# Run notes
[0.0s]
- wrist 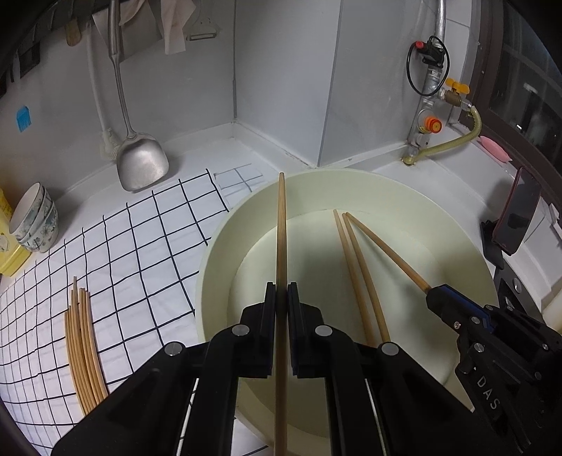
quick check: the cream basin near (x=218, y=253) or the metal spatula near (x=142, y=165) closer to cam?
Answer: the cream basin
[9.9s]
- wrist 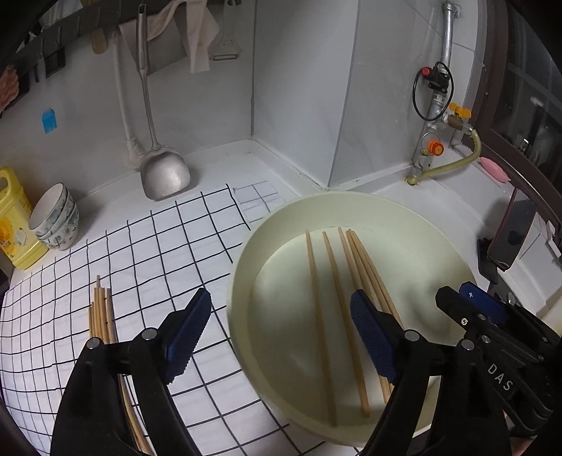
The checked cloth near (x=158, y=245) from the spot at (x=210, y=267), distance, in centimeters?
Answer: 9.9 centimeters
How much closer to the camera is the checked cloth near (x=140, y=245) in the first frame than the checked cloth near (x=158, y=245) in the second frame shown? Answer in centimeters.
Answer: 4.4 centimeters
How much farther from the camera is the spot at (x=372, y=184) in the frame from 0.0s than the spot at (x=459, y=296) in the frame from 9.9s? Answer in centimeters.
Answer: 12.8 centimeters
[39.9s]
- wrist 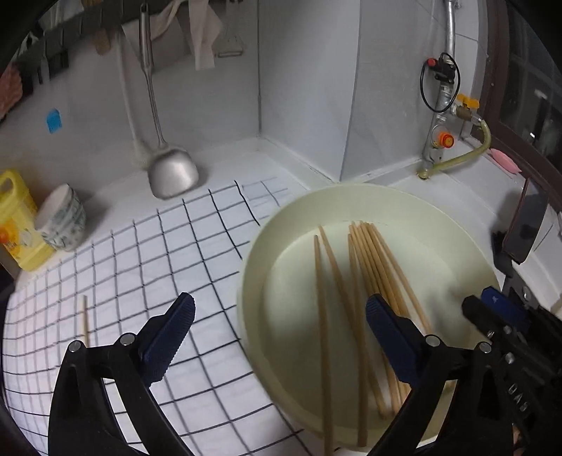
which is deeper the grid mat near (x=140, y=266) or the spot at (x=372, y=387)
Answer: the grid mat near (x=140, y=266)
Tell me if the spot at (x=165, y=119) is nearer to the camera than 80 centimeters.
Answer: yes
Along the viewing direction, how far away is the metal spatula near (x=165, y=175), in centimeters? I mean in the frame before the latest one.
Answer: 33.4 centimeters
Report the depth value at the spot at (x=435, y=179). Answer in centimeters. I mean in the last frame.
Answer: 42.1 centimeters
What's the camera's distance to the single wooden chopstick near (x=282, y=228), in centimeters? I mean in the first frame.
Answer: 15.9 centimeters
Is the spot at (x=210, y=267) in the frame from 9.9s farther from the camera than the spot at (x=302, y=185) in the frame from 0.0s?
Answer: yes
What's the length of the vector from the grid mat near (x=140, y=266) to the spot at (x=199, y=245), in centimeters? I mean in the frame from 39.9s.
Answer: 9.5 centimeters
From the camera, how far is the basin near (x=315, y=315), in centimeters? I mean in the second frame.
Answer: 21.8 centimeters
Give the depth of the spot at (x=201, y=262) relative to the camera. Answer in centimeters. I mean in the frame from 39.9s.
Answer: 26.8 centimeters
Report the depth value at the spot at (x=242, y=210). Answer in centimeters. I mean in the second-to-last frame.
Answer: 34.6 centimeters
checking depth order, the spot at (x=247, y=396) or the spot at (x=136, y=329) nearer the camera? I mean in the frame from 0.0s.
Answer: the spot at (x=247, y=396)
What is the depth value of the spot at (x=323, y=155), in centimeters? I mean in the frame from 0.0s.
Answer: 29.3 centimeters
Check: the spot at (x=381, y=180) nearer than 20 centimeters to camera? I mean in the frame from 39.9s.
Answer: no
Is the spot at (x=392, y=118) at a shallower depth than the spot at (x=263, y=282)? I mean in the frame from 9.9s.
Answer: no
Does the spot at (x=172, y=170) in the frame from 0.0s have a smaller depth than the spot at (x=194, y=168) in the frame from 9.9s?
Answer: yes
